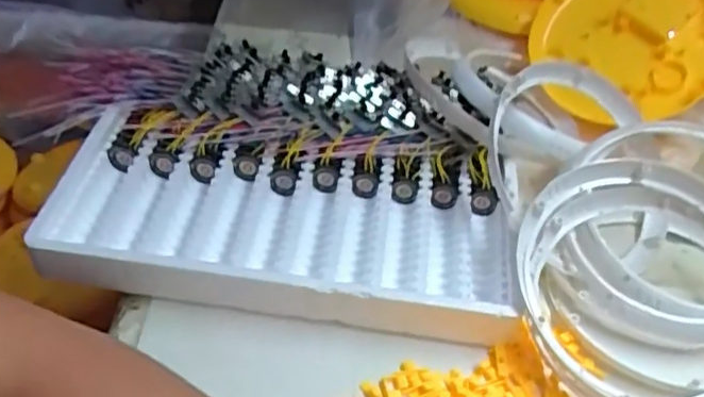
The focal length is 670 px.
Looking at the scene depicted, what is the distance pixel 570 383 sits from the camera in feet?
1.449

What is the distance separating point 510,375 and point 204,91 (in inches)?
13.21

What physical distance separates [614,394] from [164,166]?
0.377m

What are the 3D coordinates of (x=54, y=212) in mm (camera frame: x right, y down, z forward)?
(-210, 10, 487)

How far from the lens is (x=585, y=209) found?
51.0cm

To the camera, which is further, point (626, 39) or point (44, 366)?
point (626, 39)

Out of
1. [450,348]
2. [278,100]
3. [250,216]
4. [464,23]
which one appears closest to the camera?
[450,348]

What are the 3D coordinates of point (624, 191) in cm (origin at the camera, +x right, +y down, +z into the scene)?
(20.9, -0.6, 50.8)

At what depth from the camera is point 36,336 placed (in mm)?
265

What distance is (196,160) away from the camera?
0.556 meters

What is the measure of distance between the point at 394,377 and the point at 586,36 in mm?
422

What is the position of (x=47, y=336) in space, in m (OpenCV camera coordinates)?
(-0.118, 0.054, 0.267)

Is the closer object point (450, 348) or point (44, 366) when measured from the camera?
point (44, 366)

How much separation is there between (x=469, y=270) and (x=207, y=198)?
0.213m

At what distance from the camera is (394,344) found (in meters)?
0.471

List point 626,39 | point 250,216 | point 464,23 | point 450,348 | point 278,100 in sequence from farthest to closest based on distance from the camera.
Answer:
point 464,23 → point 626,39 → point 278,100 → point 250,216 → point 450,348

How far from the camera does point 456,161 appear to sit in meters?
0.577

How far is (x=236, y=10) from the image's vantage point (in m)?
0.721

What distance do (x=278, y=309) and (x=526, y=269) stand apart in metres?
0.179

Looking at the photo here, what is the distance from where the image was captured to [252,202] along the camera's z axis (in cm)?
54.6

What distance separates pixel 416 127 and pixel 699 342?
0.911 ft

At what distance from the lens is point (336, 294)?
1.498ft

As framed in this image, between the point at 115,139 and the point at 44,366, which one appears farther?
the point at 115,139
